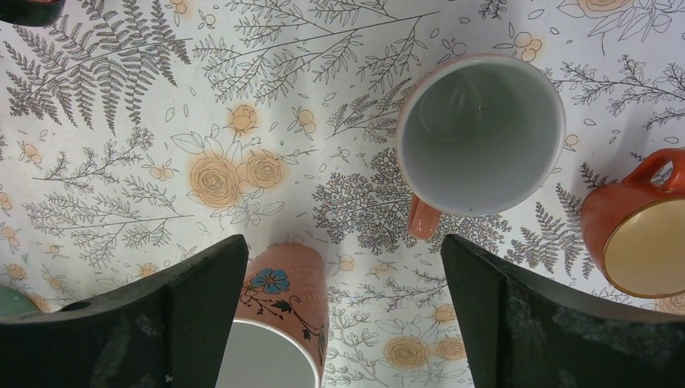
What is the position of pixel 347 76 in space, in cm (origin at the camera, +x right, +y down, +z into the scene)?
(0.1, -7.9, 22.6)

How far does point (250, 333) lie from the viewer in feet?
0.622

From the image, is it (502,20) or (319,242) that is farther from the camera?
(319,242)

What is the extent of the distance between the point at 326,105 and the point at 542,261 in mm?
196

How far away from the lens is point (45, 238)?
0.310m

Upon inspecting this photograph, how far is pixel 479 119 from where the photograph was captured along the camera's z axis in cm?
22.0

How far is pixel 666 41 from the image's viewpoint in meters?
0.198

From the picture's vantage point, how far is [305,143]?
0.247 m

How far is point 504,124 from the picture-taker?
0.620 ft

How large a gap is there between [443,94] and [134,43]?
0.209 metres

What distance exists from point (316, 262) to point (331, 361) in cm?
12.4

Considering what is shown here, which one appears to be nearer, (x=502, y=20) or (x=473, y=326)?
(x=473, y=326)

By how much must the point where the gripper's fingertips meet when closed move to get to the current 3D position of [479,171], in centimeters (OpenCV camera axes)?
(7.0, -3.2, 3.0)

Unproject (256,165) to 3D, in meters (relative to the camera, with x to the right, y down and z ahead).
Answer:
(-0.066, -0.024, 0.257)

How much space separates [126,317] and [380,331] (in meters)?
0.264

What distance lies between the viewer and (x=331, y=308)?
11.88 inches

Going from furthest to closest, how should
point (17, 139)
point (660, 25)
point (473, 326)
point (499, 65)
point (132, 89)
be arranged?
point (17, 139), point (132, 89), point (660, 25), point (499, 65), point (473, 326)

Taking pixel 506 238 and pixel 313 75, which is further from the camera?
pixel 506 238

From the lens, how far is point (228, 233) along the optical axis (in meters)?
0.284

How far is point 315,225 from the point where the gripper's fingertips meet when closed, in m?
0.125

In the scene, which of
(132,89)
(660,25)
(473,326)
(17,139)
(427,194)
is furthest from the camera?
(17,139)

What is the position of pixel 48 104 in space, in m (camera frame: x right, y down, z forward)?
(-0.223, -0.070, 0.258)

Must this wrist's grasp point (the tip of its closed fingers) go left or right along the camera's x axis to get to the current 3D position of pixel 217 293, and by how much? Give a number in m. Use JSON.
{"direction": "left", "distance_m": 0.042}

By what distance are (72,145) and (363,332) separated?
0.926 feet

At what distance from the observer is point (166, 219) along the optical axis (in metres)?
0.286

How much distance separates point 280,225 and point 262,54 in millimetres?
125

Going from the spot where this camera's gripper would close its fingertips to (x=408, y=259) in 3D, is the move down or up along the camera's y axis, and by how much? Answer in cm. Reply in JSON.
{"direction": "down", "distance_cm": 3.0}
